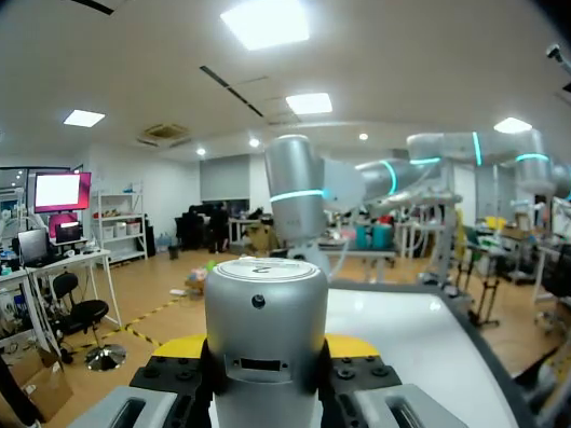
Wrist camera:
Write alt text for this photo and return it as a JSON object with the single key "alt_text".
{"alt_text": "Wide-angle view of a bright lab or workshop, with a silver cylindrical object close to the camera, robot arms with glowing cyan rings behind it, and desks, shelves and equipment around the room."}
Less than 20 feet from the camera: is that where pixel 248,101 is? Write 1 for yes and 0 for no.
1
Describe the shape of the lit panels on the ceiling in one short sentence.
The lit ceiling panels are four-sided and flat.
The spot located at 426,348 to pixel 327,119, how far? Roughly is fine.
It comes to 13 feet.
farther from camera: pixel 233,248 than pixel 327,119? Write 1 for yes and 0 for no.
1
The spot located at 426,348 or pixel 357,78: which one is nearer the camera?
The spot located at 426,348 is in front.
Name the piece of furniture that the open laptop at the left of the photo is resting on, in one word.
Desk
